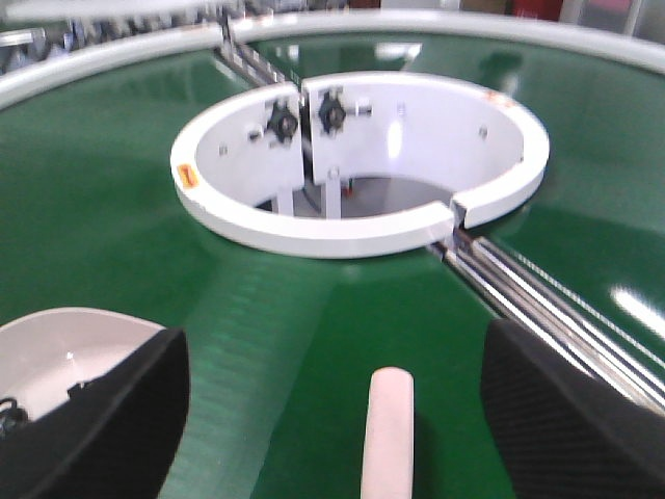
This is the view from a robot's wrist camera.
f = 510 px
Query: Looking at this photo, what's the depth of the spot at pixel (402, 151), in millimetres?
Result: About 1148 millimetres
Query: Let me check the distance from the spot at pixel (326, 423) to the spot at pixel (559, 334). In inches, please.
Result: About 10.8 inches
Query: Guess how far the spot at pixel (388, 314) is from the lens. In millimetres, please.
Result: About 595 millimetres
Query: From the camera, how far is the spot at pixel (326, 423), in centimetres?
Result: About 48.1 centimetres
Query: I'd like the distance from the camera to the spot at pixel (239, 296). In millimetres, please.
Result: About 626 millimetres
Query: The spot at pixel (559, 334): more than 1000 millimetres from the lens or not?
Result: No
